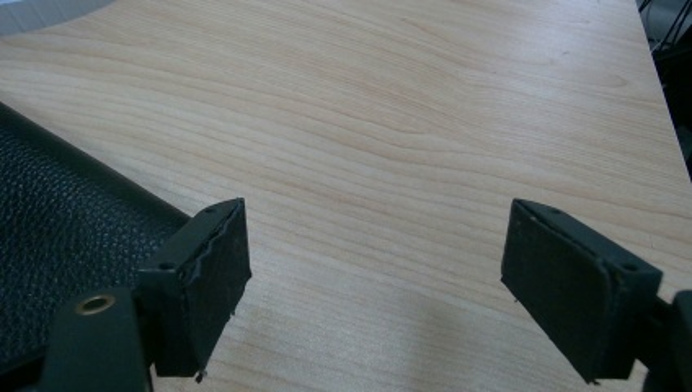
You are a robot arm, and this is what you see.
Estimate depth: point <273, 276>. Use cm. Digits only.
12.6
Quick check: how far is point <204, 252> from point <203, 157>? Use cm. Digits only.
9.0
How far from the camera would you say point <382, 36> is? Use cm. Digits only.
21.3
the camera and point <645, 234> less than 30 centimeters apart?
yes
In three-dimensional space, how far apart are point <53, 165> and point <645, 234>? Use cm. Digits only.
23.3
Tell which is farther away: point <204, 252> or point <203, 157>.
point <203, 157>
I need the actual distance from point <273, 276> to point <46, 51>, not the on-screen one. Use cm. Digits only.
17.2
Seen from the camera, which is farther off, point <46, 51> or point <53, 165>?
point <46, 51>
